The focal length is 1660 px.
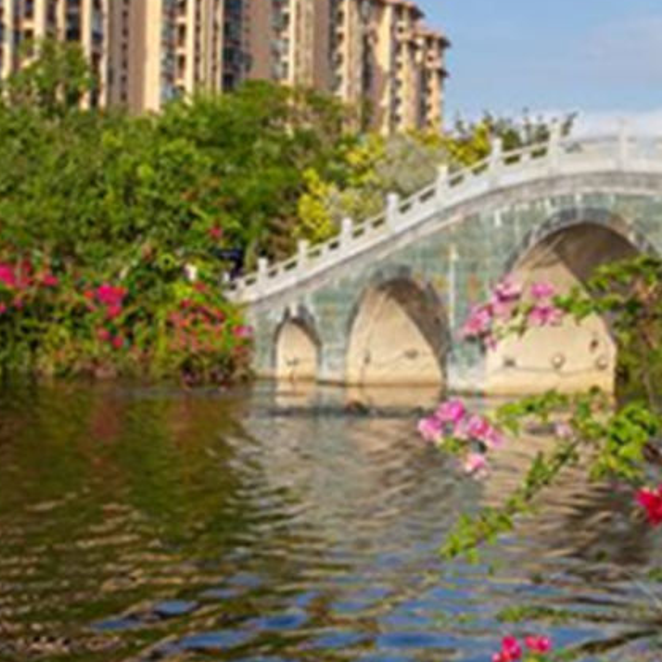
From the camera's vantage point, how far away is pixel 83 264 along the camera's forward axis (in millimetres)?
43652

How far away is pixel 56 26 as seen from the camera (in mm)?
69209

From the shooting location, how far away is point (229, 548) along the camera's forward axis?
14162mm

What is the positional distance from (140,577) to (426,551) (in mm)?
2705

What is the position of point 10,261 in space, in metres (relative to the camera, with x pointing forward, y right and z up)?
(42.11, -8.06, 1.76)

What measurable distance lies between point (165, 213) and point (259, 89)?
20.2 m

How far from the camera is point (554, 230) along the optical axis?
36437 millimetres

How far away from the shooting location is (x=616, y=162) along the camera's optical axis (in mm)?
34178

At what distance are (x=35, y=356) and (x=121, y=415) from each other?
508 inches

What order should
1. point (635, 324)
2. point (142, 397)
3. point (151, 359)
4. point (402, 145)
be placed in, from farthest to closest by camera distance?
point (402, 145) → point (151, 359) → point (142, 397) → point (635, 324)

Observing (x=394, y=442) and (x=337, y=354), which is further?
(x=337, y=354)

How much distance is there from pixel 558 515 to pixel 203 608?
6260 millimetres

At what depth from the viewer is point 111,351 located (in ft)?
135

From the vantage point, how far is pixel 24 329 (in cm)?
4167

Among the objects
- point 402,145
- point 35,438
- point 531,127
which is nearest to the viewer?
point 35,438

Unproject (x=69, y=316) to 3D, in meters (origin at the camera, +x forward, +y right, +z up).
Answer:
(41.53, -6.50, 0.36)

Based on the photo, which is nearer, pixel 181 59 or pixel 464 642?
pixel 464 642

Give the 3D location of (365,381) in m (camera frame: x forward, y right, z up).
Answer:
(44.09, 0.93, -1.35)

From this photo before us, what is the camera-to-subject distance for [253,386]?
135 ft

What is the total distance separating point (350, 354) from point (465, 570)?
3056cm

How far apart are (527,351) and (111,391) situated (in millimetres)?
10649

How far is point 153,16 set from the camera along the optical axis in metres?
78.2

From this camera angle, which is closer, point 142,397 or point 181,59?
point 142,397
